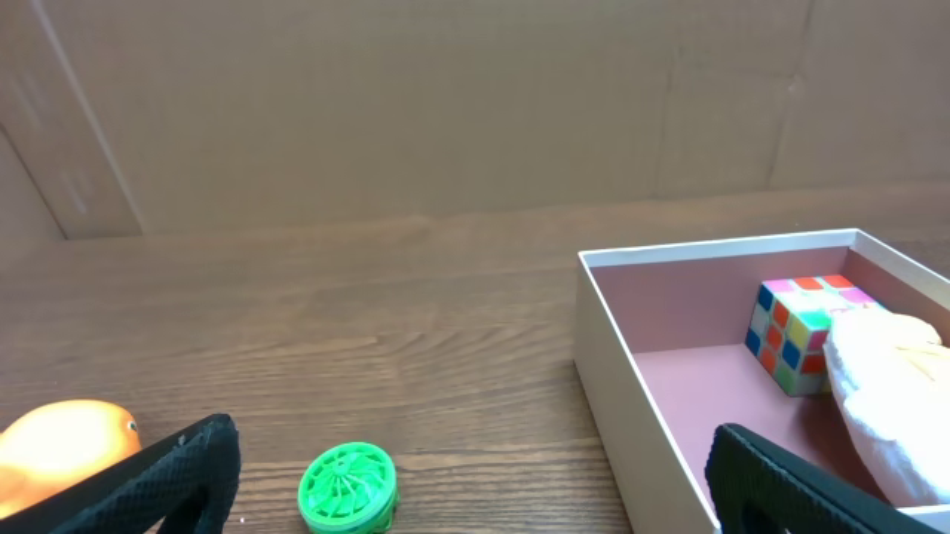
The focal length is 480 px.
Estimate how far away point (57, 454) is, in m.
0.248
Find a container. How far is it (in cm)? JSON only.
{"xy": [653, 416], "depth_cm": 19.9}
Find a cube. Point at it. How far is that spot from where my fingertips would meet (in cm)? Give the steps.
Where the fingertips would meet: at (470, 439), depth ~ 9.5 cm
Cube: at (797, 327), depth ~ 30.0 cm
Forward = object depth - fingertip depth = 30.0 - 9.5 = 20.5 cm
Right of the fingertips ~ 20.3 cm
Down from the fingertips ~ 0.3 cm
Distance = sqrt(forward**2 + right**2 + down**2) = sqrt(20.5**2 + 20.3**2 + 0.3**2) = 28.9 cm
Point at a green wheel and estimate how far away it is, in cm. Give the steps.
Location: (349, 487)
Opposite edges: (299, 488), (397, 488)
Apparent span = 397 - 299 = 98 px
Real span ~ 5.3 cm
Distance from the camera = focal length * real span / apparent span = 480 * 5.3 / 98 = 26.0 cm
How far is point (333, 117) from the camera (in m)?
0.547
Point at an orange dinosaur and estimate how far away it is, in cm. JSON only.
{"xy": [60, 451], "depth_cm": 24.9}
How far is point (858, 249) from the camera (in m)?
0.318
